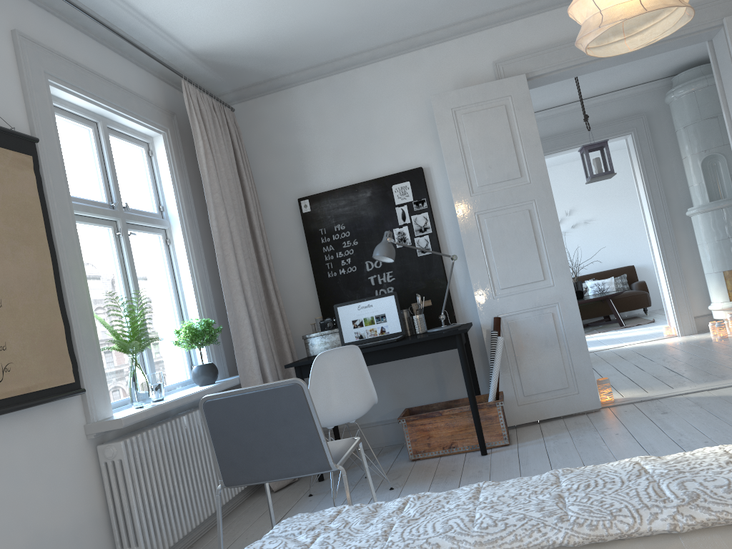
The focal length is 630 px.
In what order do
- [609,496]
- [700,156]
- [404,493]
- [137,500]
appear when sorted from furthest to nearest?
[700,156], [404,493], [137,500], [609,496]

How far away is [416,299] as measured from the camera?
4520 millimetres

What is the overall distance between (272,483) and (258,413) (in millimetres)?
1795

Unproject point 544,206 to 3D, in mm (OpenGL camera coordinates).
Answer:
(1212, 538, -4308)

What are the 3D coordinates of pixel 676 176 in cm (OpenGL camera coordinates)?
(344, 122, -702)

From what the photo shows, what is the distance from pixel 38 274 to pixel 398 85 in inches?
115

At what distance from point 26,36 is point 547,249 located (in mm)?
3243

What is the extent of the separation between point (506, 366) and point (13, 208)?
10.0ft

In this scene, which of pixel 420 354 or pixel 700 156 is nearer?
pixel 420 354

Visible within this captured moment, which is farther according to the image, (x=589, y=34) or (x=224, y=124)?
(x=224, y=124)

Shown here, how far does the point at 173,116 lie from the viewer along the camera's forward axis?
4175 millimetres

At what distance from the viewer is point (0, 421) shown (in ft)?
7.57

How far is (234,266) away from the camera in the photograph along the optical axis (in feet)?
13.2

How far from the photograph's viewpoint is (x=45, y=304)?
8.56 ft

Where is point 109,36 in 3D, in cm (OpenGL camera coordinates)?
(-142, 139, -352)

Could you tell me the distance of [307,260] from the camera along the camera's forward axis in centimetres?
475

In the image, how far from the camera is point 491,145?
4.34 m

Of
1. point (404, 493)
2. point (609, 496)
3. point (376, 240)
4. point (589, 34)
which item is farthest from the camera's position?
point (376, 240)

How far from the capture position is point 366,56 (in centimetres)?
457

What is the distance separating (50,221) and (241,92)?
7.69ft

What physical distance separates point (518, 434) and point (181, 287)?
235 cm

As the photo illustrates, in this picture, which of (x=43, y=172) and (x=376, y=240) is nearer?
(x=43, y=172)

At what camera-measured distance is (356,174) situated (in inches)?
184
